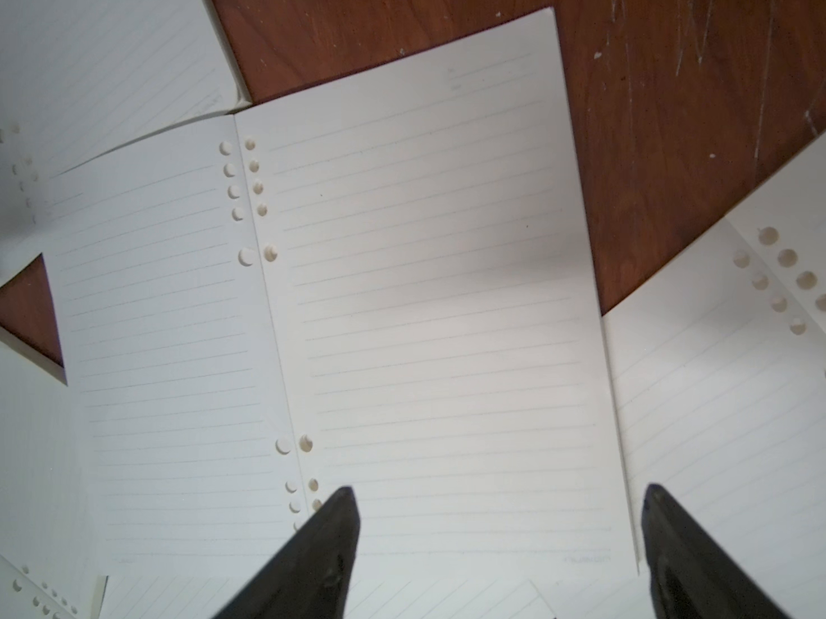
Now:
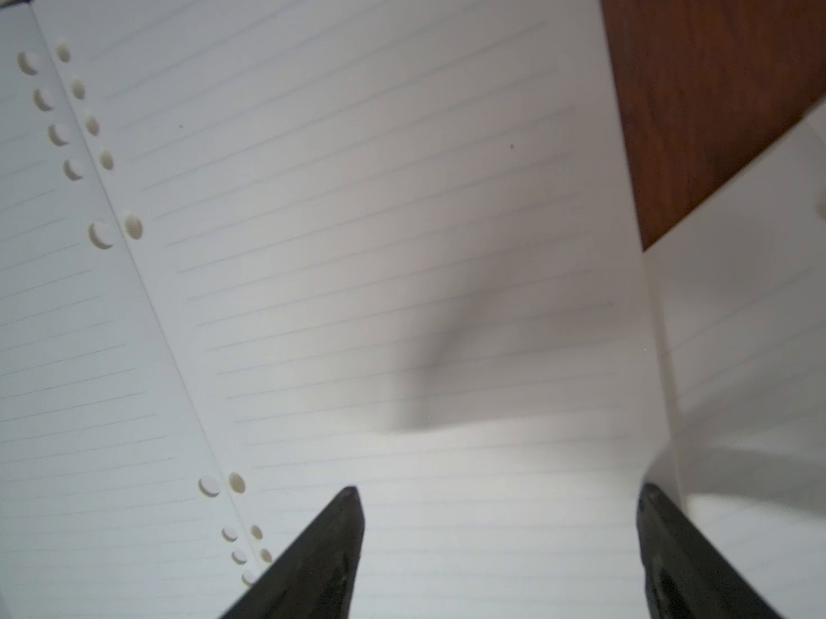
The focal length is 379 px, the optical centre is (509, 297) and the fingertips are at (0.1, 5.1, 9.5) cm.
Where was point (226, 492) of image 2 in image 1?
[295, 451]
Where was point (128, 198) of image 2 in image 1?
[271, 235]
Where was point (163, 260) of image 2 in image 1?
[286, 277]
